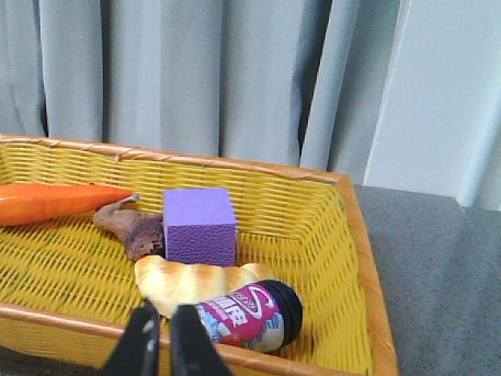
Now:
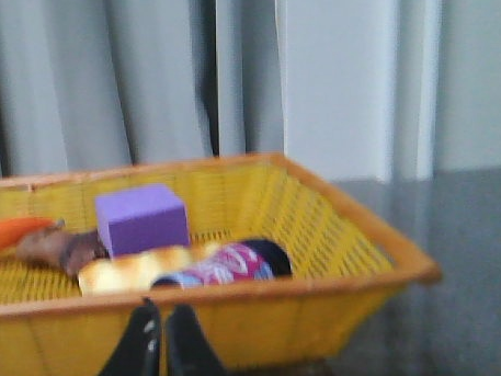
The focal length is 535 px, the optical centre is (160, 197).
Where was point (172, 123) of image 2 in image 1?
[265, 102]
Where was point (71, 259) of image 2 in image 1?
[134, 244]
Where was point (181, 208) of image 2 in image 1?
[232, 225]
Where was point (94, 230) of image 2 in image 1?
[160, 216]
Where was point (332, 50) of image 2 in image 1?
[448, 63]
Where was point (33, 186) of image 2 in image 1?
[120, 157]
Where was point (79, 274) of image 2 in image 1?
[136, 263]
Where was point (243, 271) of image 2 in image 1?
[258, 315]
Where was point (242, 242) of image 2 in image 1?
[268, 284]
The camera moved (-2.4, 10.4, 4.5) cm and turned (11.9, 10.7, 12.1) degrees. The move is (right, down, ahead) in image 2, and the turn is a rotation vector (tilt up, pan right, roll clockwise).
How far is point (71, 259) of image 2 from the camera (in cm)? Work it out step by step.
Match in image 1: (134, 244)
Lens distortion: small
Corrected for the turn = (134, 244) rotated by (-11.9, -10.7, -12.1) degrees = (52, 378)
Shift in y = 378 - 259 = 119 px
Pixels from centre = 378 - 197 = 181 px
Depth = (focal length × move down - pixels from centre × move ahead) / shift = (535 × 10.4 - 181 × 4.5) / 119 = (5564 - 814.5) / 119 = 4749.5 / 119 = 39.9 cm
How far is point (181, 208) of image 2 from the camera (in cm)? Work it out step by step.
Match in image 1: (232, 225)
Lens distortion: small
Corrected for the turn = (232, 225) rotated by (-11.9, -10.7, -12.1) degrees = (149, 332)
Shift in y = 332 - 208 = 124 px
Pixels from centre = 332 - 197 = 135 px
Depth = (focal length × move down - pixels from centre × move ahead) / shift = (535 × 10.4 - 135 × 4.5) / 124 = (5564 - 607.5) / 124 = 4956.5 / 124 = 40.0 cm
